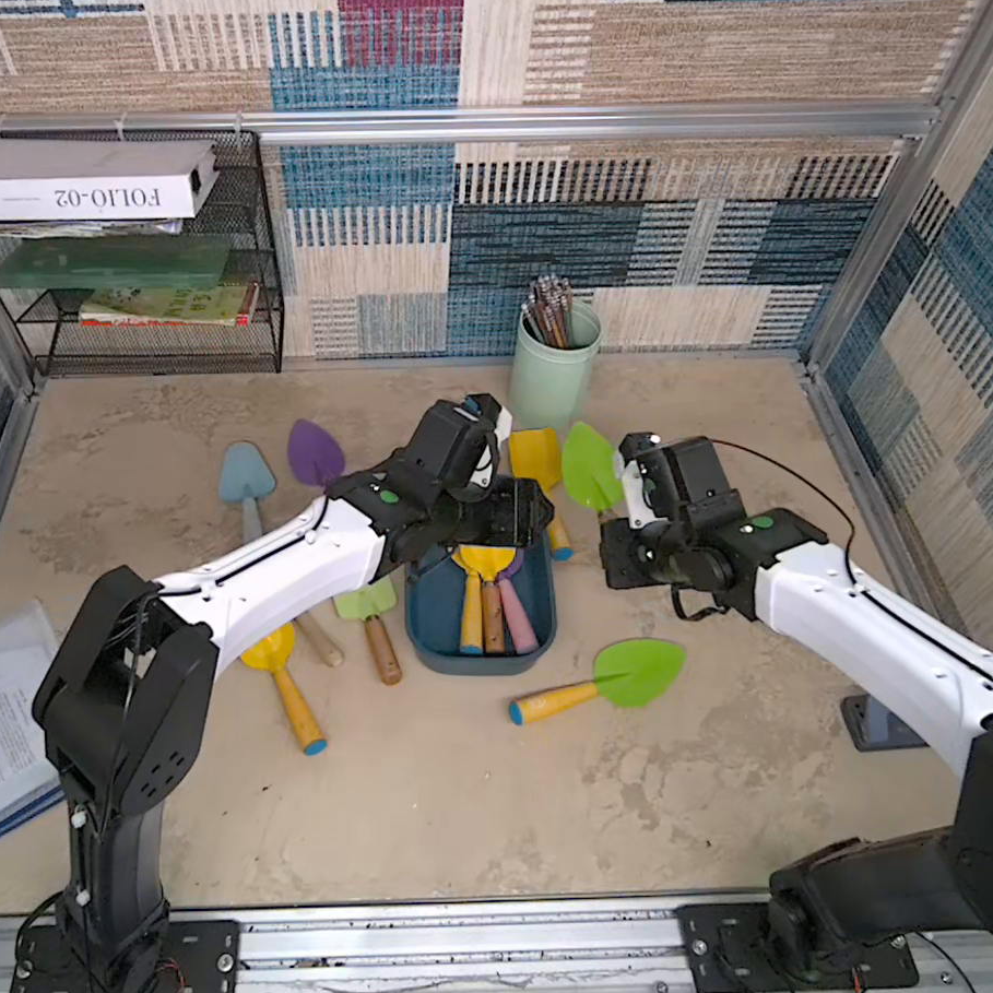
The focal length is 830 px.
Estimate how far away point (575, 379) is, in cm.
108.2
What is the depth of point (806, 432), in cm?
115.0
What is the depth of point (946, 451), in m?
1.000
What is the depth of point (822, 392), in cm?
125.0
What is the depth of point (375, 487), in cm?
67.0
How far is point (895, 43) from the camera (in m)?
0.911
